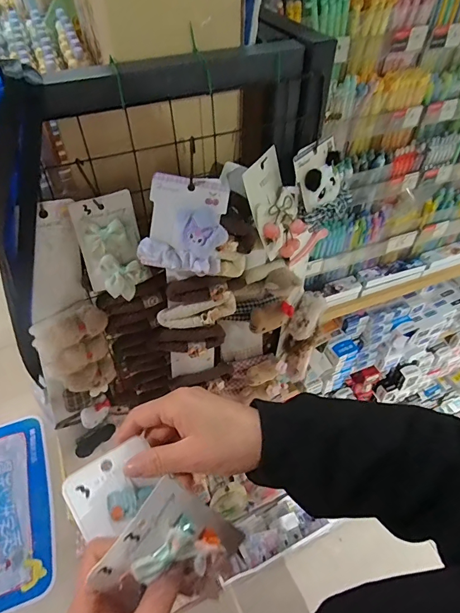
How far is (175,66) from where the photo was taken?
0.364 m

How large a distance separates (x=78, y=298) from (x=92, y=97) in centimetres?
20.9

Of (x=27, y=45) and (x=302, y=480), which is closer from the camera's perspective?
(x=302, y=480)

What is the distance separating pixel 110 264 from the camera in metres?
0.438

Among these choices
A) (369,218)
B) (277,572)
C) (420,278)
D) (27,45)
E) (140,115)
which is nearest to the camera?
(140,115)

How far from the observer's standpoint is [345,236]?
705mm

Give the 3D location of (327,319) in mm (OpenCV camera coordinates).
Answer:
(214, 29, 883)

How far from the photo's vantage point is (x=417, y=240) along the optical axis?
81.2 cm

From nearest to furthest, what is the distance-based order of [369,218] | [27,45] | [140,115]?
1. [140,115]
2. [27,45]
3. [369,218]

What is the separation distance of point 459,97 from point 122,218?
0.656 m

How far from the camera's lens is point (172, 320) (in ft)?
1.667

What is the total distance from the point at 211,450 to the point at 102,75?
0.324 metres

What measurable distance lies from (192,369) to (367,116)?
49.5 centimetres

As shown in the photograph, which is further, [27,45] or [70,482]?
[27,45]

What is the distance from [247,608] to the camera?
1.186 meters

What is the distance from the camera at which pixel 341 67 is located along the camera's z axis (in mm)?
597

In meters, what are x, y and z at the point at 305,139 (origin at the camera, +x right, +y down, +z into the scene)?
(0.088, -0.196, 0.474)

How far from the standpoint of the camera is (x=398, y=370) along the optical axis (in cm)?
106.7

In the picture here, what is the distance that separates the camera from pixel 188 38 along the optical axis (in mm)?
384

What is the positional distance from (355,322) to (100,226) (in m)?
0.582

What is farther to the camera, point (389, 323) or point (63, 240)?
point (389, 323)

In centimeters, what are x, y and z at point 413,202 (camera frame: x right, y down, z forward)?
(34.6, -19.6, 76.0)

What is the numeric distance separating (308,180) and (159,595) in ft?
1.402
